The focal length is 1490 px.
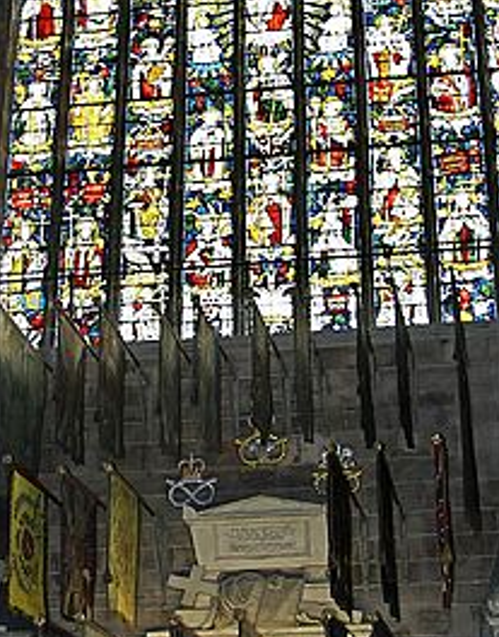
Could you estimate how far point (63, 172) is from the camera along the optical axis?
17129 millimetres

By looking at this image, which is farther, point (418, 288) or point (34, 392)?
point (418, 288)

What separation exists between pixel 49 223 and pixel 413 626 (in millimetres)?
6513

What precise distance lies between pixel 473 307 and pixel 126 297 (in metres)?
3.74

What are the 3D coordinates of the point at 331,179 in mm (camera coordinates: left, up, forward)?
(-901, 1524, 16330)

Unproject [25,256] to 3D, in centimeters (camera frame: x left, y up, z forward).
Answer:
(251, 69, 1675)

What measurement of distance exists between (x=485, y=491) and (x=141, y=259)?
16.3ft

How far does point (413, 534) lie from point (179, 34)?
7080mm

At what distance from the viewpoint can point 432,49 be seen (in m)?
16.8

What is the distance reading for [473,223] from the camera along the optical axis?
15784 millimetres

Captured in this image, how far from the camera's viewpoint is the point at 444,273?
15.6 m

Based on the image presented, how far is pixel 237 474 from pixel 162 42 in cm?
608

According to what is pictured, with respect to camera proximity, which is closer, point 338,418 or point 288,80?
point 338,418

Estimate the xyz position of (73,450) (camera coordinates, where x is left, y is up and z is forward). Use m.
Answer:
(1.45, -1.08, 12.41)

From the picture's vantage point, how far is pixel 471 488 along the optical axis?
472 inches

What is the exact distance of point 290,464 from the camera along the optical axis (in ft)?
45.2

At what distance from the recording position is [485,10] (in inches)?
668

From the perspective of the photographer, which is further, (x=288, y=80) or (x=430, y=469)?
(x=288, y=80)

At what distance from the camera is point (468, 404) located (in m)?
12.3

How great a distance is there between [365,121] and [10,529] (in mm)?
6849

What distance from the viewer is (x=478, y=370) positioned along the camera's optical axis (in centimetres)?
1388
